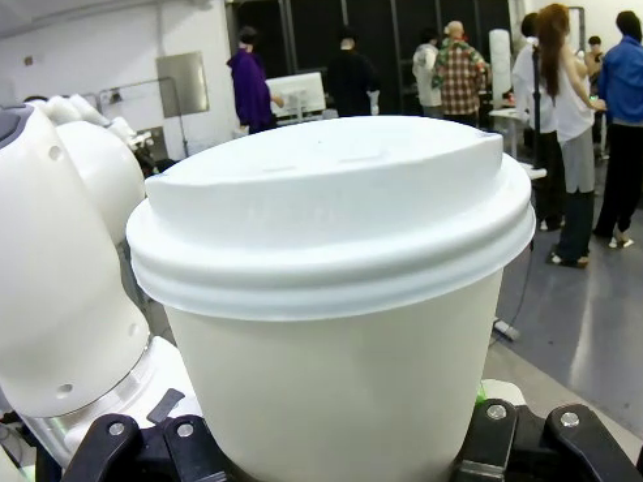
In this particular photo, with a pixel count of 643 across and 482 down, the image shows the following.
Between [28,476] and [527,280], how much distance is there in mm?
2785

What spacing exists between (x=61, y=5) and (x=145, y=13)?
1.289m

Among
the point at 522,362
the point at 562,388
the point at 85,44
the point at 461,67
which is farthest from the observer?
the point at 85,44

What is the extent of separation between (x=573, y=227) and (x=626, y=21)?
1516 millimetres

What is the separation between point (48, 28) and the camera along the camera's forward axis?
496.6cm

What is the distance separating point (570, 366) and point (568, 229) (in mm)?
1145

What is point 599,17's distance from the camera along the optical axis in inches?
231.70

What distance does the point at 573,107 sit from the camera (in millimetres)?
2476

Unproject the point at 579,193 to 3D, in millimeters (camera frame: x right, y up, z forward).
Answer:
(1601, 291, 2641)

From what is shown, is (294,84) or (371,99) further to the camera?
(294,84)

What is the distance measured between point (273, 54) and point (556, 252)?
190.07 inches

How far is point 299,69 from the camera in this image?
21.179 feet

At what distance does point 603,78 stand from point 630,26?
0.463m

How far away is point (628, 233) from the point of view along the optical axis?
3176 millimetres

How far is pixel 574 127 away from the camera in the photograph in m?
2.509

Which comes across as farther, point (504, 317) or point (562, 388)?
point (504, 317)

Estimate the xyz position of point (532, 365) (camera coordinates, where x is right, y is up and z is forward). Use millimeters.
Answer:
(984, -585, 2020)

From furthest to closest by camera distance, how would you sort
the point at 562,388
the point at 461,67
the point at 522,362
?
the point at 461,67, the point at 522,362, the point at 562,388

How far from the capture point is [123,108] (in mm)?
5690

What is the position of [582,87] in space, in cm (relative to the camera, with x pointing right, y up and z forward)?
(155.5, 91.1, 243.8)

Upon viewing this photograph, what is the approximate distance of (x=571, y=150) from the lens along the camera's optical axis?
2569 mm

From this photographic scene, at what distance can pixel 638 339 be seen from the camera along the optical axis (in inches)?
78.99

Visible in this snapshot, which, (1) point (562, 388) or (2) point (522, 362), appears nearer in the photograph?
(1) point (562, 388)
